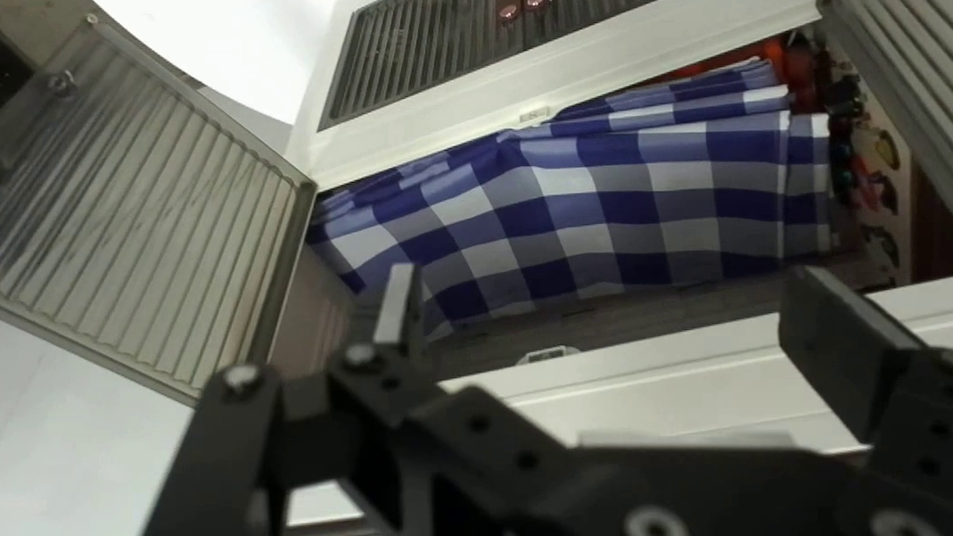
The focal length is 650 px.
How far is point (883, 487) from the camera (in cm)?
7.9
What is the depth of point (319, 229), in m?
0.53
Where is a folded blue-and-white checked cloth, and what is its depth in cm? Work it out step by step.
Position in the image: (617, 197)
Opposite edges: (336, 272), (828, 150)
Apparent span = sqrt((828 - 336)^2 + (272 - 150)^2) = 507 px
Real span: about 38.3 cm
Depth = focal length * real span / apparent span = 650 * 38.3 / 507 = 49.1 cm
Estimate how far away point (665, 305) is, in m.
0.60
